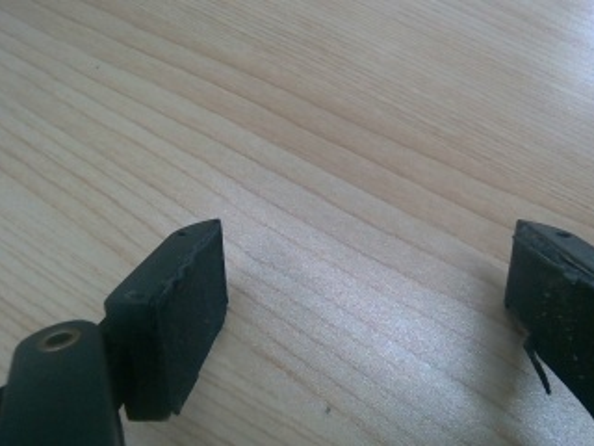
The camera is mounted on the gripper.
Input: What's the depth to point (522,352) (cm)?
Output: 9.5 cm.
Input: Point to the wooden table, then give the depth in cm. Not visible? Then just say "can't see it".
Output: (357,140), 13.1 cm
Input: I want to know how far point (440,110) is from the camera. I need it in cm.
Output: 13.4 cm.
